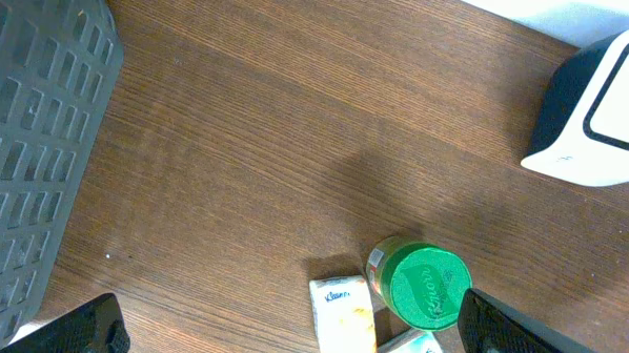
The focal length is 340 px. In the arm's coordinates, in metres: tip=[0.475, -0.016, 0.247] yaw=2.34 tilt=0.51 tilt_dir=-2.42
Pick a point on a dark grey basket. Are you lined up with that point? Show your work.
Dark grey basket: pixel (38, 47)
Spot straight below the gripper: (285, 236)
Offset right in the picture ≈ -0.161 m
Offset up in the picture ≈ 0.130 m
Picture right, in the arm's axes = (cos(yaw), sin(yaw)) = (cos(2.34), sin(2.34)) = (-0.696, 0.718)
Picture up, in the arm's axes = (-sin(yaw), cos(yaw)) = (-0.718, -0.696)
Move = offset right × picture right + offset up × picture up = -0.161 × (-0.696, 0.718) + 0.130 × (-0.718, -0.696) = (0.019, -0.206) m
New position = tip + move = (0.475, -0.016) + (0.019, -0.206) = (0.494, -0.222) m
Length of the move = √(0.019² + (-0.206)²) = 0.207 m
Lined up (within 0.02 m)? 0.207 ≥ 0.02, so no
